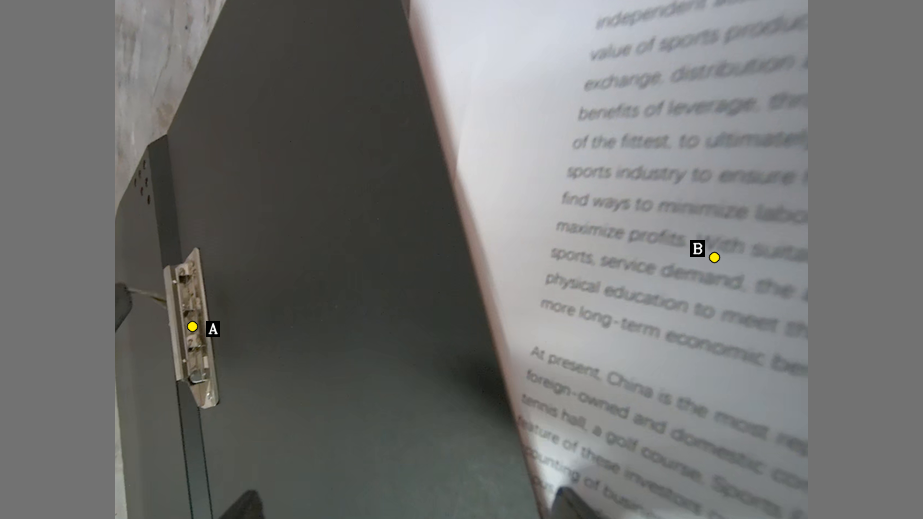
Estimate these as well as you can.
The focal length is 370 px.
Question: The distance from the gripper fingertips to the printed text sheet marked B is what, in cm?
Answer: The printed text sheet marked B is 8.8 centimetres away.

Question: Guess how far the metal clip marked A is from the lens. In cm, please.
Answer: Roughly 24.3 centimetres from the viewpoint.

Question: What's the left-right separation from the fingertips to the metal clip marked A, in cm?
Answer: Looks like 14.1 centimetres to the left.

